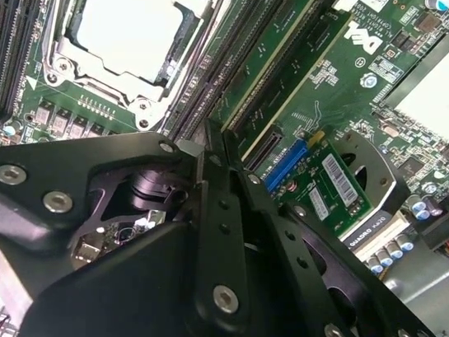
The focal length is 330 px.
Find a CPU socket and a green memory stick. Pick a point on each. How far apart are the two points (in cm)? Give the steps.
CPU socket: at (126, 21), depth ≈ 15.5 cm
Green memory stick: at (265, 53), depth ≈ 15.5 cm
Gap in the image plane ≈ 6.8 cm
Depth gap = 15.5 − 15.5 = 0.0 cm
Distance = √(gap in the image plane² + depth gap²) = √(6.8² + 0.0²) = 6.8 cm
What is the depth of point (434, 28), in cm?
15.5
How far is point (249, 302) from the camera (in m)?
0.067
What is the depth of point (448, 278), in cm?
20.4
